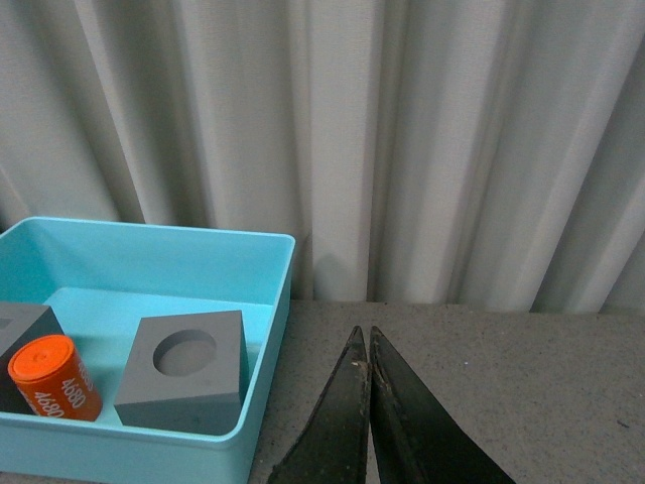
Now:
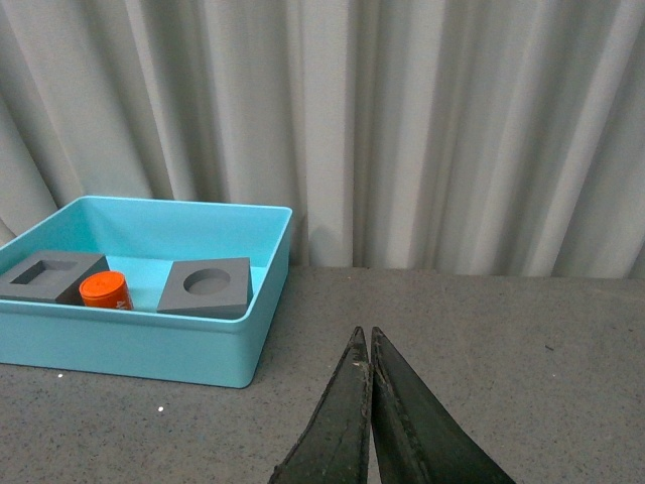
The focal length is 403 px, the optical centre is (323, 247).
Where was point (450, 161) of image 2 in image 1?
[493, 177]
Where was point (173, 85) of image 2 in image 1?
[138, 77]
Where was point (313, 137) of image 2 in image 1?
[324, 148]
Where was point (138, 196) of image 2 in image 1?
[99, 216]
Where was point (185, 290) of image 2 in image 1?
[156, 368]
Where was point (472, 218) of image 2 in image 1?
[514, 245]
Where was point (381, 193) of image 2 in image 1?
[404, 213]
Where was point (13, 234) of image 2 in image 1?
out of view
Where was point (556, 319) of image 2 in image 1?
[623, 378]
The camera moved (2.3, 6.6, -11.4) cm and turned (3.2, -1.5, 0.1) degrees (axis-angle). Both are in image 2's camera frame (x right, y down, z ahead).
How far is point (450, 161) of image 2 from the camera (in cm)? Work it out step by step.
Same point in image 1: (493, 177)
Lens distortion: small
Corrected for the turn = (493, 177) rotated by (-3.2, 1.5, -0.1) degrees = (504, 199)
Parallax in x = 504 − 450 = 54 px
Pixels from centre = 504 − 323 = 181 px
Depth = (focal length × move right − pixels from centre × move ahead) ÷ parallax = (403 × 2.3 − 181 × (-11.4)) ÷ 54 = (926.9 − (-2063.4)) ÷ 54 = 2990.3 ÷ 54 = 55.4 cm
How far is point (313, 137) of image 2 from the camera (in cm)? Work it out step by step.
Same point in image 1: (324, 148)
Lens distortion: small
Corrected for the turn = (324, 148) rotated by (-3.2, 1.5, -0.1) degrees = (334, 172)
Parallax in y = 172 − 137 = 35 px
Pixels from centre = 172 − 247 = -75 px
Depth = (focal length × move down − pixels from centre × move ahead) ÷ parallax = (403 × 6.6 − (-75) × (-11.4)) ÷ 35 = (2659.8 − 855) ÷ 35 = 1804.8 ÷ 35 = 51.6 cm
